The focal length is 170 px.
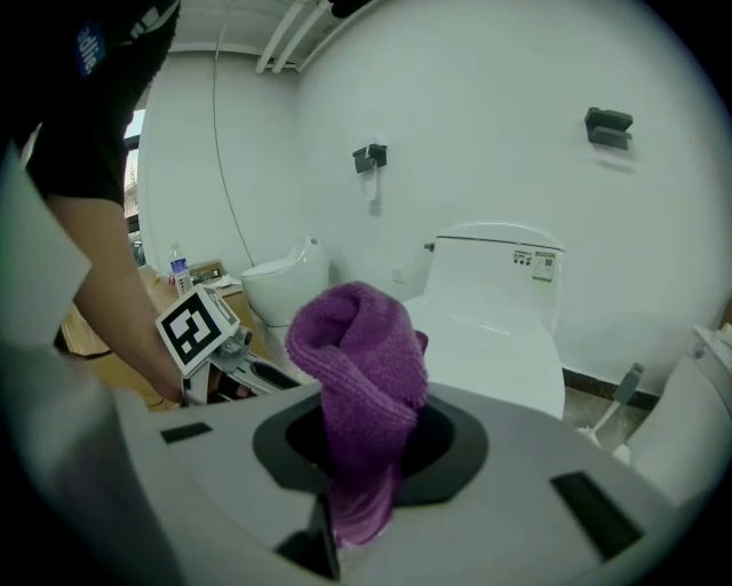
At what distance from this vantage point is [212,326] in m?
0.130

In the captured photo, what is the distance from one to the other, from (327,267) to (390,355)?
4.112 feet

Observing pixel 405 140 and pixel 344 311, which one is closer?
pixel 344 311

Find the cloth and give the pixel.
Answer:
(359, 367)

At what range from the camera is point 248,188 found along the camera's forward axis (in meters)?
1.220

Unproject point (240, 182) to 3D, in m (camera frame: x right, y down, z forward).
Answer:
(-1.139, -0.967, 1.163)

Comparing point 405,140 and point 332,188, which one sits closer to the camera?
point 405,140

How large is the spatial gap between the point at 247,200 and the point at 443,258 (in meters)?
1.672

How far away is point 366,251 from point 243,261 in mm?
1176

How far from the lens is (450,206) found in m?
0.702

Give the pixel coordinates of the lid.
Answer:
(491, 342)

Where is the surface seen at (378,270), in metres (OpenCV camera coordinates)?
(0.049, -0.146, 1.141)

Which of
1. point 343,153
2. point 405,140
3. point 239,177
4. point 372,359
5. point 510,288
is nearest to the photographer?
point 372,359

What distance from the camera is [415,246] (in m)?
0.895

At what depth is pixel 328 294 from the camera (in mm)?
76

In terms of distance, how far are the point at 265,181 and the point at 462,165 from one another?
1.589 m

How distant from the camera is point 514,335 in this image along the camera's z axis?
1.205 ft

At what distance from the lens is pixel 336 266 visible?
4.771ft

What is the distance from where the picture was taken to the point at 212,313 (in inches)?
5.21
